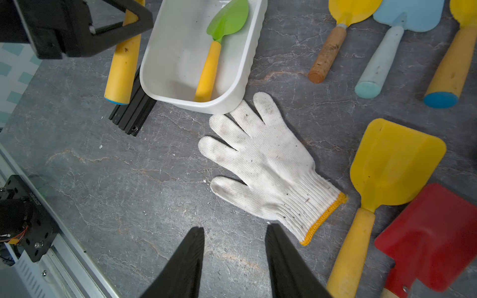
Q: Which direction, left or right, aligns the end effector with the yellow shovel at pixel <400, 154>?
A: right
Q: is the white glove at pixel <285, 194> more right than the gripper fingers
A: yes
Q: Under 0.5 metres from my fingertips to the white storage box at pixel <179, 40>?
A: yes
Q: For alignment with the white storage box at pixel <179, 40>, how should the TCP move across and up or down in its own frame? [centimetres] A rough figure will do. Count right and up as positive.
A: [-11, 11]
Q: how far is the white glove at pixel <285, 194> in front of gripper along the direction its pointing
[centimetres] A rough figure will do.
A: 11
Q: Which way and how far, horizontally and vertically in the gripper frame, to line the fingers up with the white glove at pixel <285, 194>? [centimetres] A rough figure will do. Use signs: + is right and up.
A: [7, -7]
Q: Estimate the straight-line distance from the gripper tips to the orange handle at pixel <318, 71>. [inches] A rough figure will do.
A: 9
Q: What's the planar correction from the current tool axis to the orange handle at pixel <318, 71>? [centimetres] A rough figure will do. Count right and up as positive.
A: [11, 7]
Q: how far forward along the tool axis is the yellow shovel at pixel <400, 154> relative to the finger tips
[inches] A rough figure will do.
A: 4
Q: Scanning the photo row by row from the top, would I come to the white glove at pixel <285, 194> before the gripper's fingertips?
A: yes
